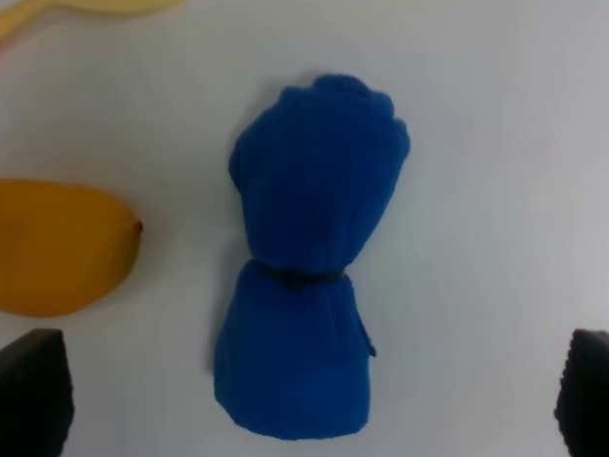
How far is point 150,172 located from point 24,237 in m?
0.068

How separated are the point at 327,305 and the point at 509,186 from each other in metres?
0.107

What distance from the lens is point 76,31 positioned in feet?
0.981

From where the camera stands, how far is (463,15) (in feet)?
0.927

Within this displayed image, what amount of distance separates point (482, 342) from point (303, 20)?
0.178m

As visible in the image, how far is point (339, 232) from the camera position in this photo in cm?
24.5

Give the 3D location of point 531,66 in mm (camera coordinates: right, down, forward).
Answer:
(106, -76, 281)

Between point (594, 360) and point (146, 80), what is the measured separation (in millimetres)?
249

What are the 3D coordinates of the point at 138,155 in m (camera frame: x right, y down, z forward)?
(-0.083, -0.037, 0.300)

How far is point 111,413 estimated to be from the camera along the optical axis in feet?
1.029

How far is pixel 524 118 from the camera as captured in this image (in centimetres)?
28.3

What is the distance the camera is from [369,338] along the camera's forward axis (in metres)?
0.296

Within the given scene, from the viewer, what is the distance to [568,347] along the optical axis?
28.7 cm

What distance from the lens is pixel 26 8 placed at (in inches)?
11.32

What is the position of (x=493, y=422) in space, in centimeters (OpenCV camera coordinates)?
(9.2, 9.4, 29.3)

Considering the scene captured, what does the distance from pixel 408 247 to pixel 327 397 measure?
0.084 m

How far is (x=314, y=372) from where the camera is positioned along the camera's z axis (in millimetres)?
252

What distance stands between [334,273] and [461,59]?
0.393ft
